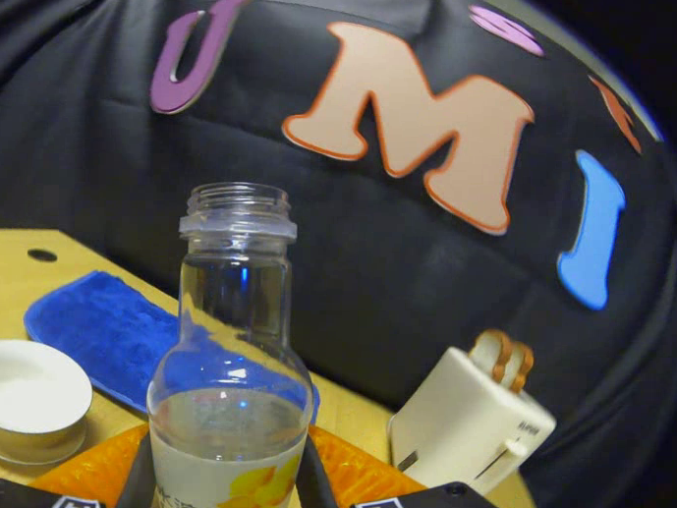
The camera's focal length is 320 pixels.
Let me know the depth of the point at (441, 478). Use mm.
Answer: 233
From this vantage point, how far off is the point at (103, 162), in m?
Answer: 0.446
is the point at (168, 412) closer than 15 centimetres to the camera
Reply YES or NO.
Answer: YES
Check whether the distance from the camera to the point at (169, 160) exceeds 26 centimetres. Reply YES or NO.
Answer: YES
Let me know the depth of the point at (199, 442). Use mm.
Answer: 67
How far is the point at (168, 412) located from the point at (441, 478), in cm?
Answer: 30.5
